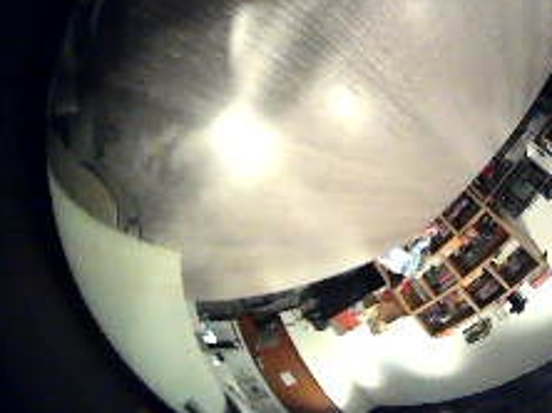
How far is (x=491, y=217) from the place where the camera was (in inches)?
38.10

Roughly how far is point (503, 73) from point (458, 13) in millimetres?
139

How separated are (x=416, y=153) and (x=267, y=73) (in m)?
0.156

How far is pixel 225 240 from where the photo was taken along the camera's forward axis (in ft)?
0.600

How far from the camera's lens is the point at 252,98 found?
8.7 centimetres

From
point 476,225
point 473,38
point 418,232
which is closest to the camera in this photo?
point 473,38

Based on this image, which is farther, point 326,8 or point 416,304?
point 416,304

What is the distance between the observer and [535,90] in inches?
2.41

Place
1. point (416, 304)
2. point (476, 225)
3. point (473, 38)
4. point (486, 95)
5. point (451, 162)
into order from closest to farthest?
point (473, 38), point (486, 95), point (451, 162), point (476, 225), point (416, 304)

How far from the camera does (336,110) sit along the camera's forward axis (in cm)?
9.6

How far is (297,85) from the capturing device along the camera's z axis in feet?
0.272

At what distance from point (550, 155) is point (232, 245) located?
2030mm

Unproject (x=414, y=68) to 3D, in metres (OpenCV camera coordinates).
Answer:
(0.078, -0.085, 0.071)

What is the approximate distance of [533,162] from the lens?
484 millimetres

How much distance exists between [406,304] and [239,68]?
99.28 inches

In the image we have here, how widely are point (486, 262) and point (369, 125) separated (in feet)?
6.501

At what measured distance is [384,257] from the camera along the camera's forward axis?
3.951 ft

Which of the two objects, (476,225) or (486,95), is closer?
(486,95)

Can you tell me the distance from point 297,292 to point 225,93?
264.3cm

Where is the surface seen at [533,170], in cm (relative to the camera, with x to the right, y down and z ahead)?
(195.5, -6.6, 50.2)

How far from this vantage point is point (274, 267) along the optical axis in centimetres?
25.8

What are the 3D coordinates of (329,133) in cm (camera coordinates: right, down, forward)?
(3.1, -4.5, 10.9)

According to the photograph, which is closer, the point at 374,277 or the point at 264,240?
the point at 264,240
